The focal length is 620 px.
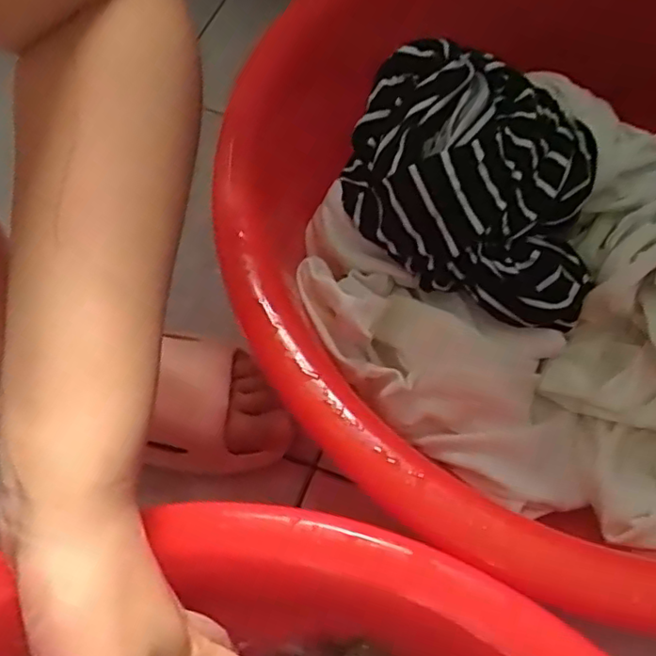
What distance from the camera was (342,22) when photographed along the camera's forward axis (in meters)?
0.623

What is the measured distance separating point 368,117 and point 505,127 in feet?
0.299

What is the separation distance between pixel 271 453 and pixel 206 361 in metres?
0.084

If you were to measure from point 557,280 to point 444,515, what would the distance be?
19.5cm

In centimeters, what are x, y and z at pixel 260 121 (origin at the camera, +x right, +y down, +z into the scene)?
(-10.1, -30.9, 93.9)

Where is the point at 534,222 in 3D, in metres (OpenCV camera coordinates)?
(0.130, -0.067, 0.392)

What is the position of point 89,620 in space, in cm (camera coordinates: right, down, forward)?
(-7.8, 9.6, 20.5)

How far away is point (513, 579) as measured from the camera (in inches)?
10.74

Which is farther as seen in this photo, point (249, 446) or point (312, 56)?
point (312, 56)

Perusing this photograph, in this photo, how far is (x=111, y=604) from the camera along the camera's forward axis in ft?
0.693

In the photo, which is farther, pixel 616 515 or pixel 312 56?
pixel 312 56

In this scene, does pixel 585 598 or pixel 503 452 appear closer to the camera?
pixel 585 598

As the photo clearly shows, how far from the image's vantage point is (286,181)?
103.4 cm

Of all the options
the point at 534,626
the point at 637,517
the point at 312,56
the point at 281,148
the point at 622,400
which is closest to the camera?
the point at 534,626

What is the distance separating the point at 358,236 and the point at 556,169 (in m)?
0.133

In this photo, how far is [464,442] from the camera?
0.421m

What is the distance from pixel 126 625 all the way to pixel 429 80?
1.116 ft

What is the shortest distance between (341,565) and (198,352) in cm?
23.5

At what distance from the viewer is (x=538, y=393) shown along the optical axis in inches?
17.20

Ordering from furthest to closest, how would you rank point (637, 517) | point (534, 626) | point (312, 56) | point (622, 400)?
1. point (312, 56)
2. point (622, 400)
3. point (637, 517)
4. point (534, 626)

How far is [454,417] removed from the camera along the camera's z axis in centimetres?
42.2

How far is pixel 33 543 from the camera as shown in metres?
0.213

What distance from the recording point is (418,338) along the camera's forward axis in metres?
0.422
